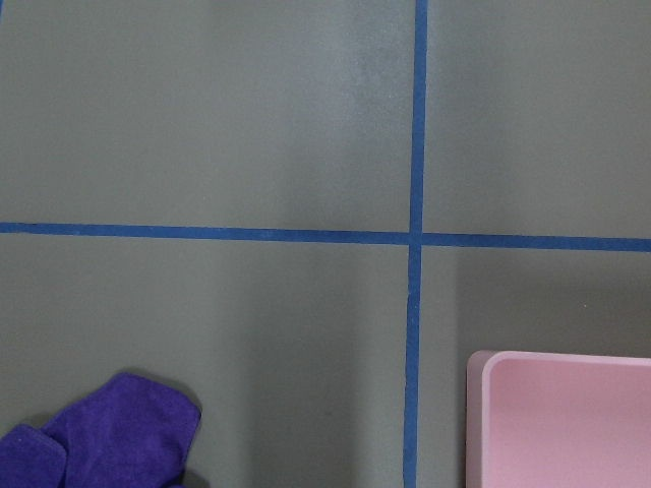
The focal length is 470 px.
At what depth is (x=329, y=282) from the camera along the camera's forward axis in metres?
0.380

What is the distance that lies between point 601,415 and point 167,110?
42.4cm

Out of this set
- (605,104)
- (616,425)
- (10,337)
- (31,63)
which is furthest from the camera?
(31,63)

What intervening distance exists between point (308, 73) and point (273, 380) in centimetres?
25.9

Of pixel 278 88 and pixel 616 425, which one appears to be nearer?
pixel 616 425

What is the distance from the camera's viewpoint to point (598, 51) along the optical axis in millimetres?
376

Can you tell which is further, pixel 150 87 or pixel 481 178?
pixel 150 87

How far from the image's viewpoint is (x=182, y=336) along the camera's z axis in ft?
1.280

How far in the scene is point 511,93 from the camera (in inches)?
14.99

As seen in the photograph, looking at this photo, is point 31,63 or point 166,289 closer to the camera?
point 166,289

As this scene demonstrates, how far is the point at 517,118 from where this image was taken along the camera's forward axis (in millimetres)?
378

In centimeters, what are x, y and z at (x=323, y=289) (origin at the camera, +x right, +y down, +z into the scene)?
(-0.2, 3.8, 38.0)

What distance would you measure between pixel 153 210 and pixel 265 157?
108 millimetres

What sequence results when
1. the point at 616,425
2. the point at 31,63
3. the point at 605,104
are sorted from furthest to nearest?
the point at 31,63 > the point at 605,104 > the point at 616,425

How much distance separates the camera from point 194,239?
1.306 ft

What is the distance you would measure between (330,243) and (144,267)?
0.524ft

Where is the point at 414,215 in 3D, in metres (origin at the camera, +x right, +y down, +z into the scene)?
(0.071, -0.022, 0.378)

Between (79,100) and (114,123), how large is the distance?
4.3 cm

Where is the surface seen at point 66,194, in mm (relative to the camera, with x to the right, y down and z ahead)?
(-231, -43, 418)

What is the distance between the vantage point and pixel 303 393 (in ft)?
1.219

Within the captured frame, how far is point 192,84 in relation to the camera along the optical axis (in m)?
0.416

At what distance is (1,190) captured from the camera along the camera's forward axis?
1.400 ft

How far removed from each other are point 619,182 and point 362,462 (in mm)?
292
